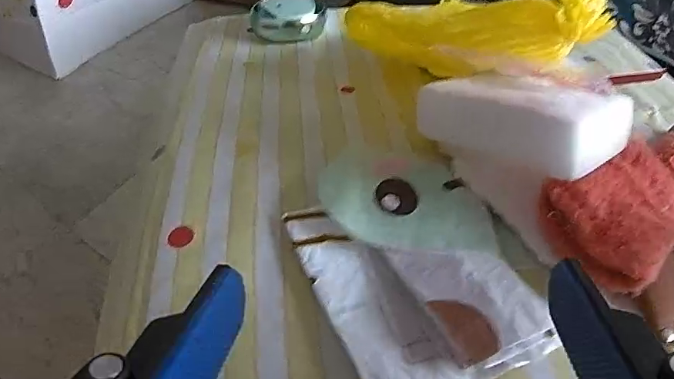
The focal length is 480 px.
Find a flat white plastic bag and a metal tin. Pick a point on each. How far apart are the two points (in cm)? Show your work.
Flat white plastic bag: pixel (427, 329), depth ≈ 16.8 cm
Metal tin: pixel (290, 17), depth ≈ 35.6 cm
Difference in the image plane ≈ 19.6 cm
Depth difference = 35.6 - 16.8 = 18.8 cm
Total distance = √(difference in the image plane² + depth difference²) = √(19.6² + 18.8²) = 27.2 cm
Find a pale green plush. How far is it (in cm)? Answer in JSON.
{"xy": [397, 209], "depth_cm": 21.2}
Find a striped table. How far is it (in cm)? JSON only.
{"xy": [259, 125], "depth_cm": 27.7}
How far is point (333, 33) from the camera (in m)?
0.38
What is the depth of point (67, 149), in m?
0.84
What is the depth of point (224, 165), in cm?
24.7
